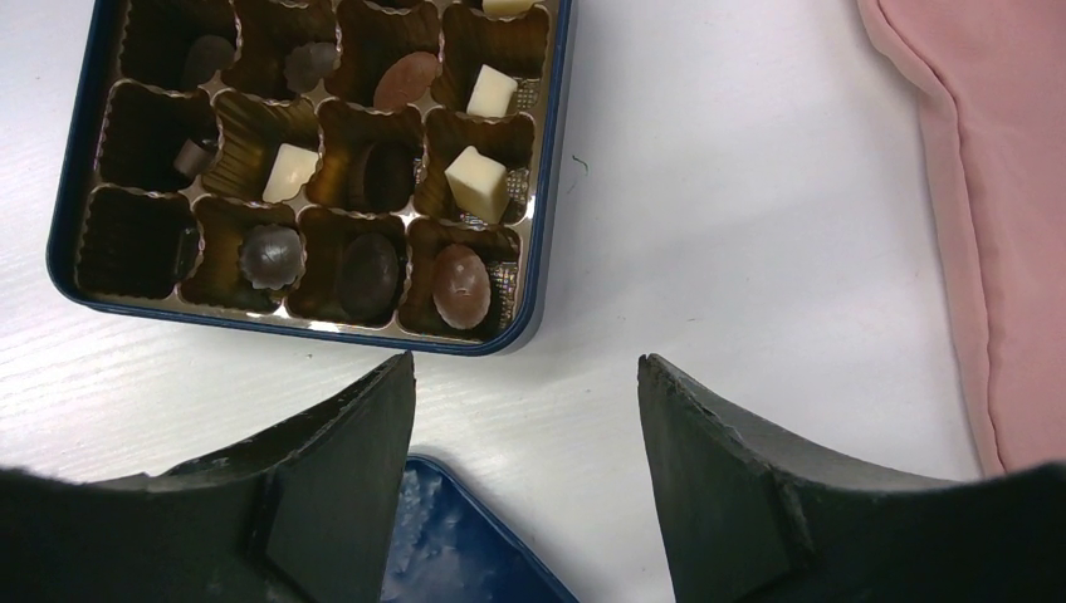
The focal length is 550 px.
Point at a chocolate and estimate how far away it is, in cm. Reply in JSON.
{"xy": [475, 180], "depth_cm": 21.0}
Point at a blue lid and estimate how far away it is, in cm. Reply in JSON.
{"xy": [454, 553], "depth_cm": 23.2}
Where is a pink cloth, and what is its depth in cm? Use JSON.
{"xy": [1007, 189], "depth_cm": 21.2}
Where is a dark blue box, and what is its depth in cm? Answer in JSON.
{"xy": [292, 329], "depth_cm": 19.5}
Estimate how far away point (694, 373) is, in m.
0.23
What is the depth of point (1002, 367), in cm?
21.1
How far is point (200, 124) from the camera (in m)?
0.23
